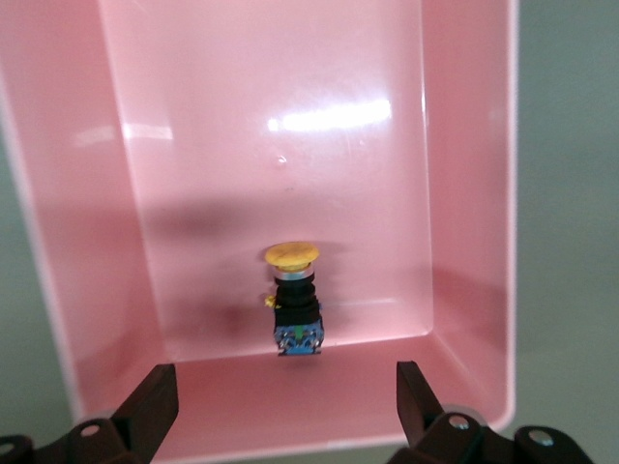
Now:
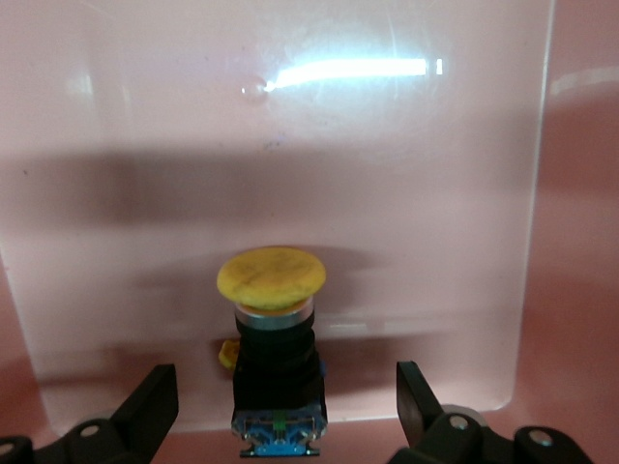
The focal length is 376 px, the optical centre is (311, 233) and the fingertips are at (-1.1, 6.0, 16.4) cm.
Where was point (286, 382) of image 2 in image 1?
[301, 310]
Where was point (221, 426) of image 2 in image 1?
[265, 349]
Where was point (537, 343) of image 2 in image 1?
[442, 299]
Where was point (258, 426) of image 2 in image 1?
[288, 337]
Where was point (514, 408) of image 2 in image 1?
[435, 334]
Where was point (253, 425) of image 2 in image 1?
[285, 336]
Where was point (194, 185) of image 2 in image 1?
[249, 212]
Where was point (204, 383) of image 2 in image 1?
[256, 321]
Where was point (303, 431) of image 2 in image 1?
[311, 339]
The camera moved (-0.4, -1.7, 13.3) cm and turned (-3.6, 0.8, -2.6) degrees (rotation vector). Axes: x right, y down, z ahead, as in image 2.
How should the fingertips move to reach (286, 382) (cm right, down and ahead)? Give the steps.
Match in image 1: (301, 310)
Lens distortion: small
With the camera's turn undone = (301, 310) rotated by (3.6, -0.8, 2.6) degrees = (293, 285)
Shift in y = 285 - 382 = -97 px
Pixels from centre = 285 - 233 = 52 px
Depth = (focal length * move down - pixels from centre * move ahead) / shift = (376 * (-1.7) - 52 * 13.3) / (-97) = (-639.2 - 691.6) / (-97) = -1330.8 / (-97) = 13.7 cm
Right of the camera = (x - centre x) * depth / focal length = (286 - 311) * 13.7 / 376 = -0.9 cm
Down from the camera = (y - centre y) * depth / focal length = (382 - 233) * 13.7 / 376 = 5.4 cm
From the fingertips = (right, down, depth) - fingertips = (-0.9, 5.4, 13.7) - (-1.1, 6.0, 16.4) = (0.2, -0.6, -2.7) cm
Would the fingertips close on that exact spot? maybe
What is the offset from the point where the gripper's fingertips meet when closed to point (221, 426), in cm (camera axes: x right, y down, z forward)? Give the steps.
Match in image 1: (265, 349)
Lens distortion: small
With the camera's turn undone = (265, 349) rotated by (3.6, -0.8, 2.6) degrees = (256, 322)
Shift in y = 322 - 426 = -104 px
Pixels from centre = 322 - 233 = 89 px
Depth = (focal length * move down - pixels from centre * move ahead) / shift = (376 * (-1.7) - 89 * 13.3) / (-104) = (-639.2 - 1183.7) / (-104) = -1822.9 / (-104) = 17.5 cm
Right of the camera = (x - centre x) * depth / focal length = (221 - 311) * 17.5 / 376 = -4.2 cm
Down from the camera = (y - centre y) * depth / focal length = (426 - 233) * 17.5 / 376 = 9.0 cm
From the fingertips = (right, down, depth) - fingertips = (-4.2, 9.0, 17.5) - (-1.1, 6.0, 16.4) = (-3.1, 3.0, 1.1) cm
Would the fingertips close on that exact spot? no
